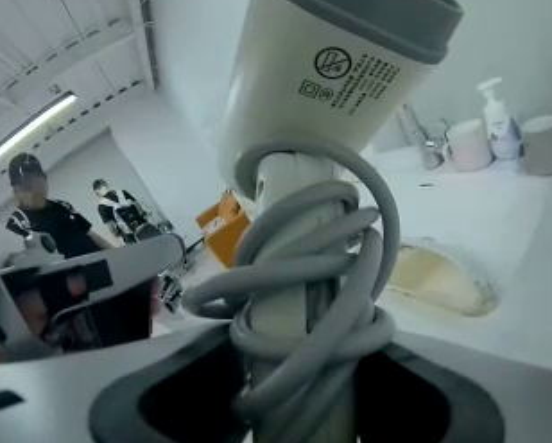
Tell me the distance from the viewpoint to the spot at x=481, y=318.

10.4 inches

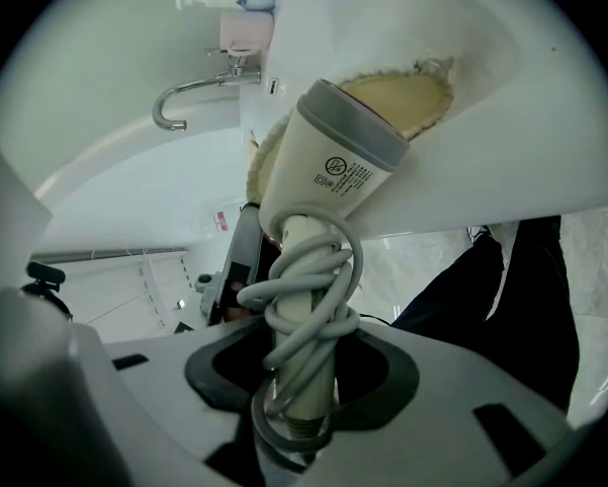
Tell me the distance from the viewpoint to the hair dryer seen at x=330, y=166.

3.3 inches

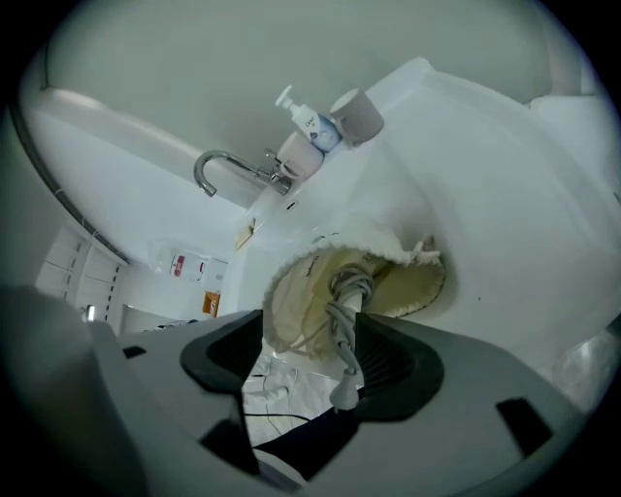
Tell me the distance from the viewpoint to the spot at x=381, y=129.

9.5 inches

